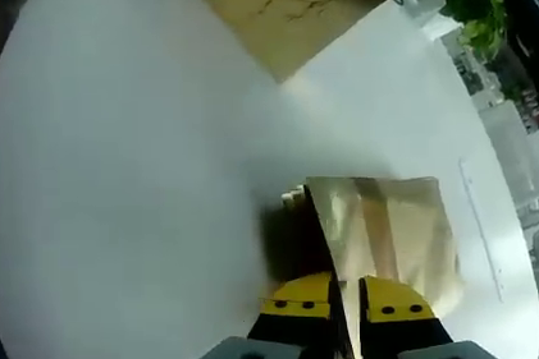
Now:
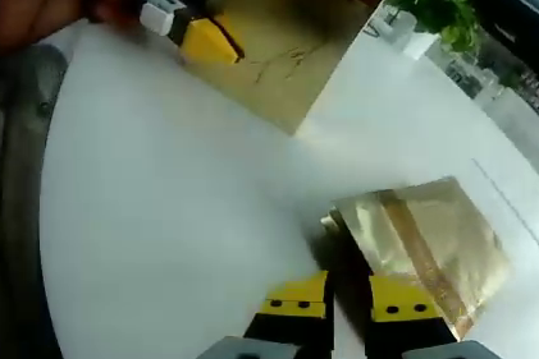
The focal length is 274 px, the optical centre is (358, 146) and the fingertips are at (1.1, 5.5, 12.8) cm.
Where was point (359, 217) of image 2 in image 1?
[332, 204]
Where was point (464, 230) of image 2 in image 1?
[432, 242]
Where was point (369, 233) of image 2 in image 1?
[338, 222]
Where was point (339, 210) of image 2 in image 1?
[310, 188]
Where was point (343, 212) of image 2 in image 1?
[314, 193]
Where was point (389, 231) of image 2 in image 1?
[359, 225]
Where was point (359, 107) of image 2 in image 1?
[360, 73]
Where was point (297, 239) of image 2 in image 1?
[247, 207]
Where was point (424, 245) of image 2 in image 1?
[391, 249]
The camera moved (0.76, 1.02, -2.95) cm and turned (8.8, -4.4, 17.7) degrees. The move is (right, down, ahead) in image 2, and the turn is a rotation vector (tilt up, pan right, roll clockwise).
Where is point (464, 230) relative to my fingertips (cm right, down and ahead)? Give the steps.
In image 1: (432, 242)
Lens distortion: too large to triangulate
Depth ≈ 21.2 cm
Right of the camera ≈ 9.0 cm
Down from the camera ≈ 7.2 cm
From the fingertips = (right, down, depth) - fingertips = (9.0, 7.2, 21.2) - (1.1, 5.5, 12.8) = (7.9, 1.7, 8.4) cm
Between the fingers? no
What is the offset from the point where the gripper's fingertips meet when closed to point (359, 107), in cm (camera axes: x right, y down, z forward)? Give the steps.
In image 1: (360, 73)
Lens distortion: small
With the camera's turn undone = (360, 73) rotated by (-8.8, 4.4, -17.7) degrees = (365, 116)
Shift in y = 116 - 107 = 9 px, too small to triangulate
Depth ≈ 35.8 cm
Right of the camera = (x - centre x) * depth / focal length = (359 - 358) * 35.8 / 274 = 0.1 cm
Down from the camera = (y - centre y) * depth / focal length = (107 - 146) * 35.8 / 274 = -5.1 cm
From the fingertips = (right, down, depth) - fingertips = (0.1, -5.1, 35.8) - (1.1, 5.5, 12.8) = (-1.0, -10.6, 23.0) cm
Between the fingers? no
